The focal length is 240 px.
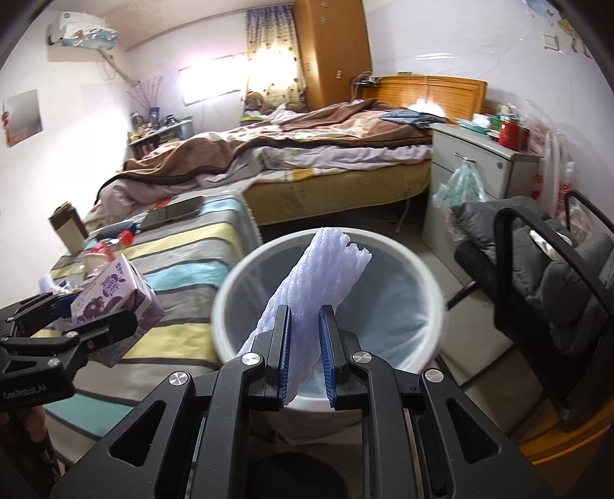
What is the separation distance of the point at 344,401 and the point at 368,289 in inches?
10.68

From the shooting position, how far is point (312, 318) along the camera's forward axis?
116 mm

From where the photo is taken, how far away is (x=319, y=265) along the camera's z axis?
124mm

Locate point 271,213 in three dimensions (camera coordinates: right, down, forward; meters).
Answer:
(-0.108, -0.155, 0.879)

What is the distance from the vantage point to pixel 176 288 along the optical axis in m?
0.27

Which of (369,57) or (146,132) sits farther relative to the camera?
(146,132)

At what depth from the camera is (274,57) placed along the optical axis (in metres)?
2.03

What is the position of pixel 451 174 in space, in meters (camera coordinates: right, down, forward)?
(0.560, -0.299, 0.715)

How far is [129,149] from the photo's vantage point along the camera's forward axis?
199.0 cm

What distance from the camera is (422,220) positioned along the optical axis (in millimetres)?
1059

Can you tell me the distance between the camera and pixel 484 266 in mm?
364

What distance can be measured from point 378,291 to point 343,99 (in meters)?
2.18

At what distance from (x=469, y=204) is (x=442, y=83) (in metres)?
1.06

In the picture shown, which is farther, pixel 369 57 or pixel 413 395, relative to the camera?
pixel 369 57

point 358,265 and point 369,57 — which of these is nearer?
point 358,265

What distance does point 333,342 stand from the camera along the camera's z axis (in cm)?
8.5

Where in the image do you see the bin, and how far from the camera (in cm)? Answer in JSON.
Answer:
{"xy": [238, 276], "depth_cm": 27.5}

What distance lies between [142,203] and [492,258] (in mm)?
1178
